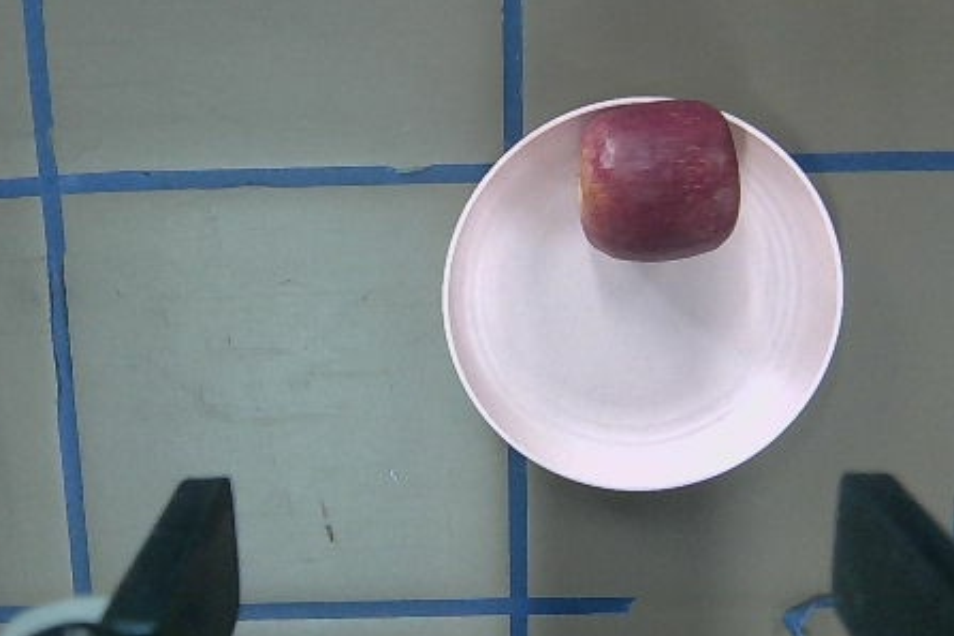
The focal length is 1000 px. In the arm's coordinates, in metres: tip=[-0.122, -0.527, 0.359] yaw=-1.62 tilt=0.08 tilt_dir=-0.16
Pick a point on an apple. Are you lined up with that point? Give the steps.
Apple: at (660, 159)
Spot straight below the gripper: (494, 253)
Gap right in the picture ~ 0.072 m
Gap up in the picture ~ 0.048 m
Picture right, in the arm's axes = (cos(yaw), sin(yaw)) = (cos(-1.62), sin(-1.62)) = (-0.049, -0.999)
Picture up, in the arm's axes = (-sin(yaw), cos(yaw)) = (0.999, -0.049)
Move = gap right * picture right + gap up * picture up = 0.072 * (-0.049, -0.999) + 0.048 * (0.999, -0.049) = (0.044, -0.074) m
Target = tip + move = (-0.122, -0.527) + (0.044, -0.074) = (-0.078, -0.601) m
Distance to move = sqrt(0.044**2 + (-0.074)**2) = 0.086 m
Lined up (within 0.02 m)? 0.086 >= 0.02, so no
